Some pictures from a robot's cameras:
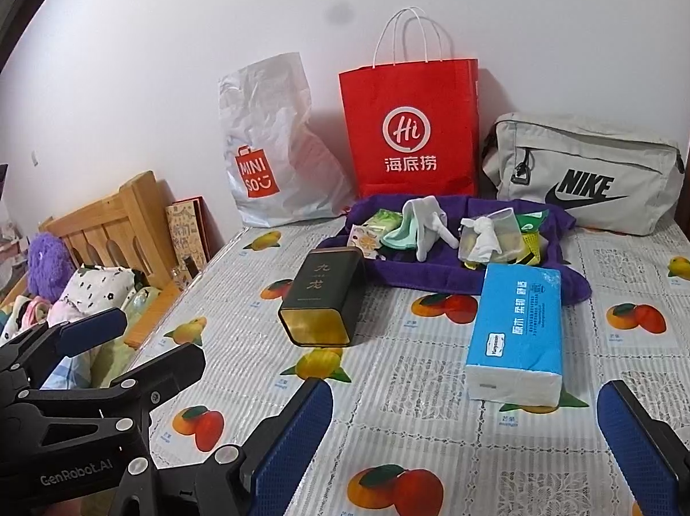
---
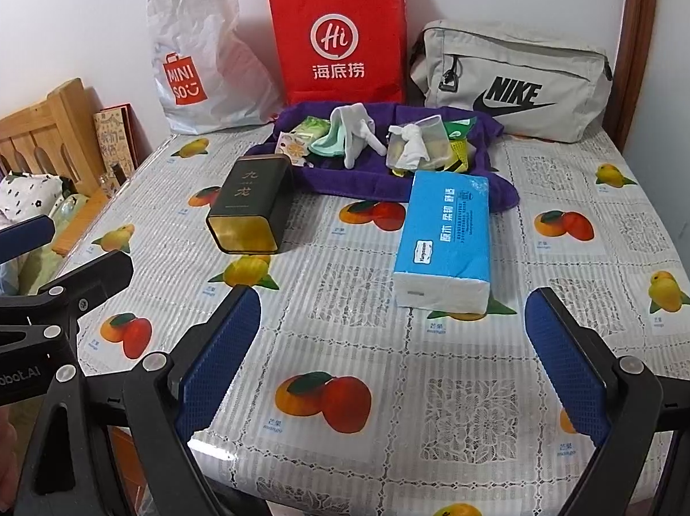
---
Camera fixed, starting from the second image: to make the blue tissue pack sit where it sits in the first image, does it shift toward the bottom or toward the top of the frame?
toward the bottom
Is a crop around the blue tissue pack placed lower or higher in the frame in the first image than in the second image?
lower
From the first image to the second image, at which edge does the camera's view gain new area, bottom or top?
bottom
